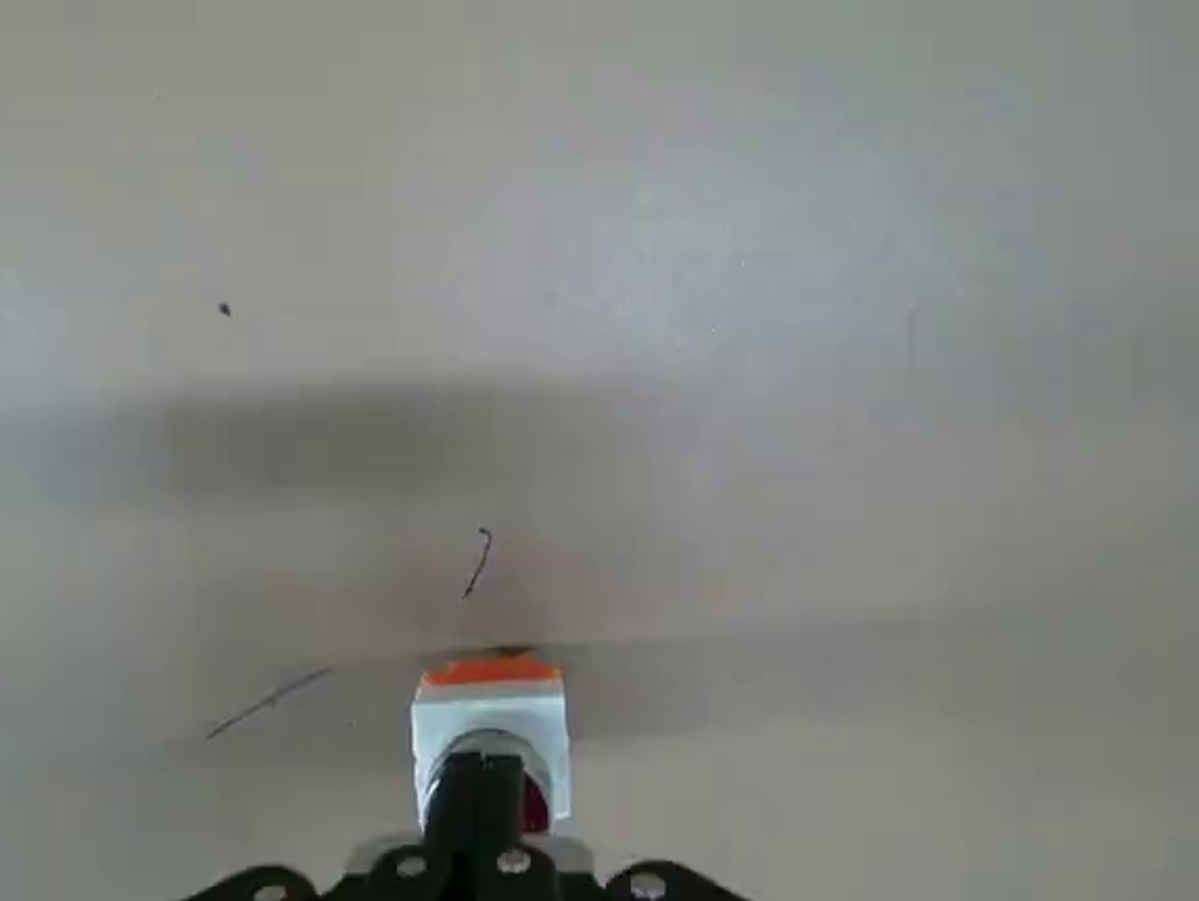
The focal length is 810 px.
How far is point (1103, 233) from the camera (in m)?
0.21
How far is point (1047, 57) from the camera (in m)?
0.21
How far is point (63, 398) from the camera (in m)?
0.22
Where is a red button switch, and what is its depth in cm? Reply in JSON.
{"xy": [491, 732], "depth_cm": 19.4}
